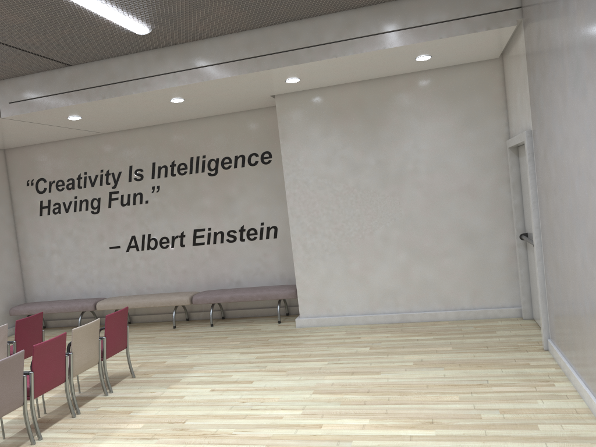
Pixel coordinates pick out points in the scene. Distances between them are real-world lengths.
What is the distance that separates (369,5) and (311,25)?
69cm

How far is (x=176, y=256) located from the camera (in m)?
9.24

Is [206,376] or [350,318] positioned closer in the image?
[206,376]

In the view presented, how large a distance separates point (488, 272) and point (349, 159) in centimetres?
251

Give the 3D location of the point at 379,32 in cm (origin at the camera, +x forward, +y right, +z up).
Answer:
(576, 91, 213)

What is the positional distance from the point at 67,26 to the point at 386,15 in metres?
3.40

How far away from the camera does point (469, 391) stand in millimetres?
4801

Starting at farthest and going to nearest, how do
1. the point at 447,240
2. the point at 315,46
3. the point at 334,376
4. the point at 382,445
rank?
the point at 447,240 → the point at 315,46 → the point at 334,376 → the point at 382,445

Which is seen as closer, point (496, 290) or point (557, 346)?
point (557, 346)

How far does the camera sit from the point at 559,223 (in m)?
4.71

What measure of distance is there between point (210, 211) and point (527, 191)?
5089 mm

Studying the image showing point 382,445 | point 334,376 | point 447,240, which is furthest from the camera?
point 447,240

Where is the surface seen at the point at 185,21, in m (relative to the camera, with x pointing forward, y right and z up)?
(5.60, -1.22, 2.20)

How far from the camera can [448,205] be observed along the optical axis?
7204 mm

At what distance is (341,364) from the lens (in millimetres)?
5963

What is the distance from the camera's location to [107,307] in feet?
29.5

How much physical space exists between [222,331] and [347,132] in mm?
3621

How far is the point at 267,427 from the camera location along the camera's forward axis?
4521 mm

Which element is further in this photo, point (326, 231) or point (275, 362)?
point (326, 231)

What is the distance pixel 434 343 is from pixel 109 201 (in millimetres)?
6320

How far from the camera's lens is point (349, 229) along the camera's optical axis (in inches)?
298

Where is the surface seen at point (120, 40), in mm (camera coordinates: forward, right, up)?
(5976, -2059, 2125)

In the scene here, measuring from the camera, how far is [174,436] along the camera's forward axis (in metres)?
4.56
